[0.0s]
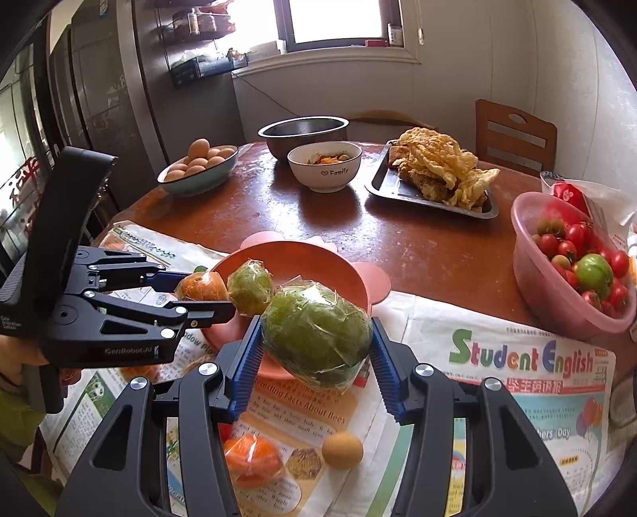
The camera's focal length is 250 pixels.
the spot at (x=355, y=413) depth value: 0.15 m
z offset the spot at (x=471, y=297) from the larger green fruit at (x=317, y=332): 0.12 m
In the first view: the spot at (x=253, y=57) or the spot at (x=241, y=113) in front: The spot at (x=253, y=57)
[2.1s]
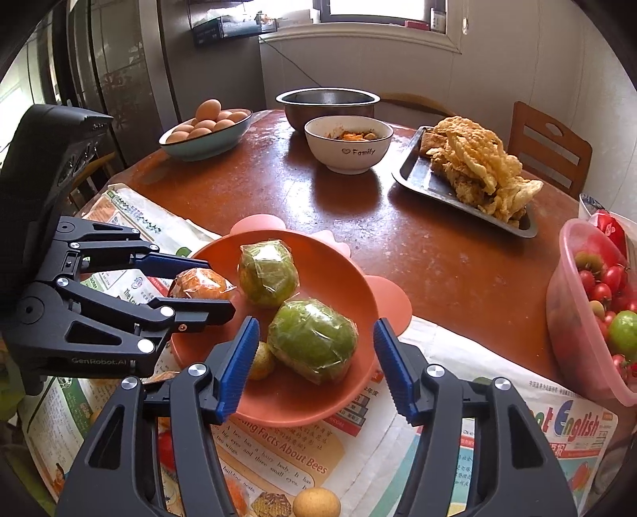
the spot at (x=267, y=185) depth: 0.29 m
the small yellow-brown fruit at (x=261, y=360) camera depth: 0.13 m
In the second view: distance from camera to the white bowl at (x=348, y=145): 0.25 m
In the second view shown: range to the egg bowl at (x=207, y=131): 0.33 m
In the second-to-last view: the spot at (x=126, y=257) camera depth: 0.16 m
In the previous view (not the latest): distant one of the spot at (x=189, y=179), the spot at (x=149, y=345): The spot at (x=189, y=179)
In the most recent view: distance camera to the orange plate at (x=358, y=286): 0.16 m
